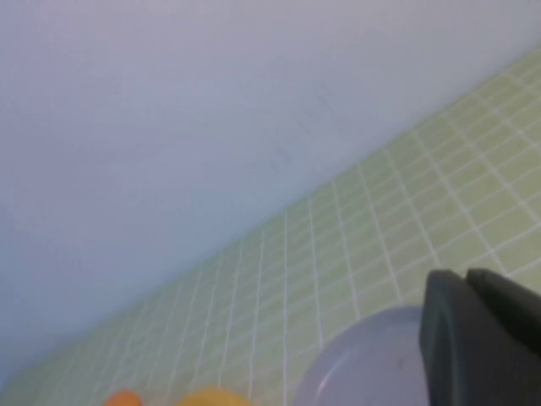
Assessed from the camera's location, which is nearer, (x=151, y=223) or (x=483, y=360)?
(x=483, y=360)

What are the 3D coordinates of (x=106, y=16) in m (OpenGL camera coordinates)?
(-0.214, 0.260, -0.680)

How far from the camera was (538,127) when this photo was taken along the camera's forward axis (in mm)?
553

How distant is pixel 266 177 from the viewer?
2.675 ft

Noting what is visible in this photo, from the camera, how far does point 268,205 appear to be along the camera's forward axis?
84.7cm

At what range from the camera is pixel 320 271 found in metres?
0.64

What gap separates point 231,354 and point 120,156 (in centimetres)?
36.0

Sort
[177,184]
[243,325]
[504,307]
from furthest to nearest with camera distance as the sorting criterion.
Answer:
[177,184] → [243,325] → [504,307]

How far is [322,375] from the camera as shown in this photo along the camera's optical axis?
0.48m

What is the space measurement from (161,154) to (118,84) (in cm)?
12.1

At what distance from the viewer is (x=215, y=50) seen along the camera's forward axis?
699mm

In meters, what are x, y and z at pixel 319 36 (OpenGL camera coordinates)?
(0.067, 0.235, -0.684)

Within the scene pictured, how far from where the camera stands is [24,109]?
75.9 cm

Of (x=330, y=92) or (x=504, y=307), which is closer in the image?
(x=504, y=307)

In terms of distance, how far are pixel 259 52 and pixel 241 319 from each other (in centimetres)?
36.1

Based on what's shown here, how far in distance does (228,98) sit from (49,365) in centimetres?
71.9

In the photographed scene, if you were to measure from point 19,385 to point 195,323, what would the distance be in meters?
0.59

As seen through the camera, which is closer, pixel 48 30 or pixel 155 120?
pixel 48 30

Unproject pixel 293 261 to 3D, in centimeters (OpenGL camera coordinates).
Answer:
(3.4, -6.6, -70.6)

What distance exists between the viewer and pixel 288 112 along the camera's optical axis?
0.75 metres

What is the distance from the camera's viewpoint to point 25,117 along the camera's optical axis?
2.509 ft

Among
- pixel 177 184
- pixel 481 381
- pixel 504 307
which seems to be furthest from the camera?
pixel 177 184

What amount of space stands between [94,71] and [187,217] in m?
0.27
